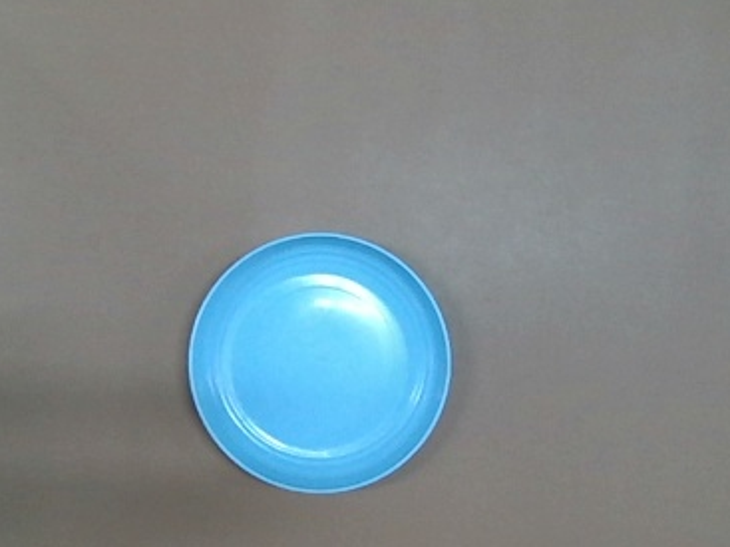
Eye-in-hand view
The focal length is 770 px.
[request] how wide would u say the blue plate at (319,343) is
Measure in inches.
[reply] I'd put it at 7.8 inches.
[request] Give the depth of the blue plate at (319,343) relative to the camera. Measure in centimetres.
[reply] Somewhere near 59.6 centimetres.
